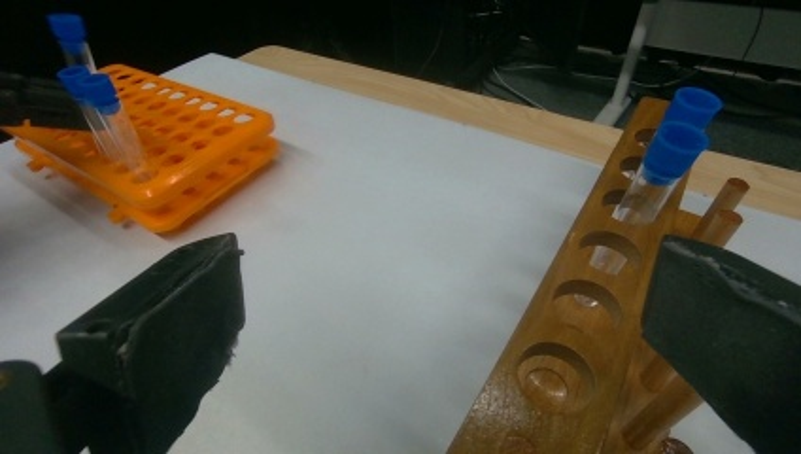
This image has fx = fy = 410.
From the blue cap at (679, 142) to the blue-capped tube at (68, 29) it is 0.305 metres.
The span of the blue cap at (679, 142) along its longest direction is 0.023 metres.
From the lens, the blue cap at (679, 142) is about 0.145 metres away.
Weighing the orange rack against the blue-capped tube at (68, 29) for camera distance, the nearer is the blue-capped tube.
